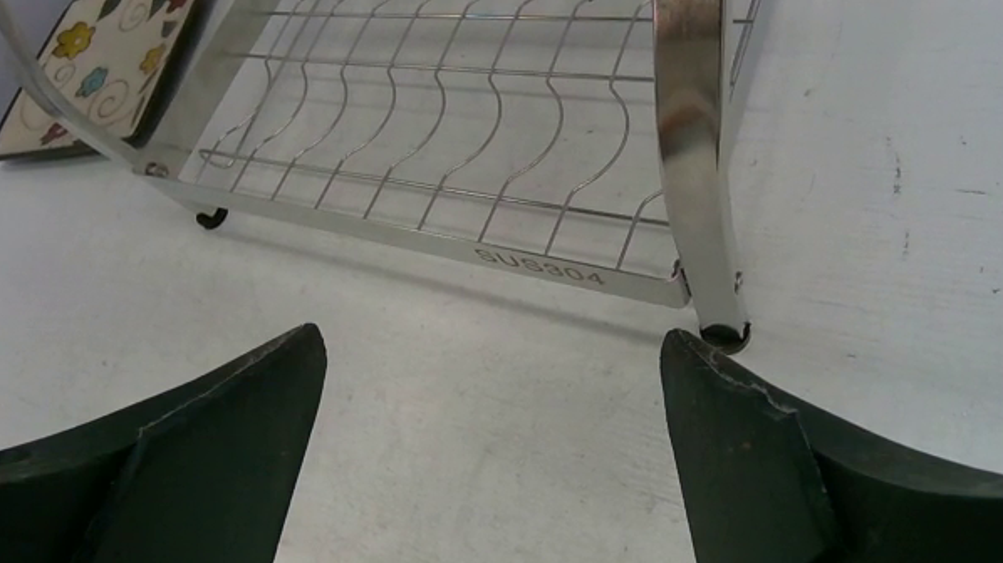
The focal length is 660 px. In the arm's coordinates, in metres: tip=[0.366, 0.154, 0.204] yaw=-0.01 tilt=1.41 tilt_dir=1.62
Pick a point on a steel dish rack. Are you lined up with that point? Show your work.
Steel dish rack: at (463, 77)
Where the gripper would land, going straight down: (651, 493)
Gap right in the picture ≈ -0.101 m
Gap up in the picture ≈ 0.285 m
Picture right, in the arm's axes = (cos(yaw), sin(yaw)) = (cos(-0.01), sin(-0.01)) = (1.000, -0.010)
Picture up, in the arm's axes = (-sin(yaw), cos(yaw)) = (0.010, 1.000)
Move = gap right × picture right + gap up × picture up = -0.101 × (1.000, -0.010) + 0.285 × (0.010, 1.000) = (-0.098, 0.286) m
New position = tip + move = (0.366, 0.154) + (-0.098, 0.286) = (0.268, 0.440) m
Length of the move = √((-0.098)² + 0.286²) = 0.302 m
Lined up (within 0.02 m)? 0.302 ≥ 0.02, so no
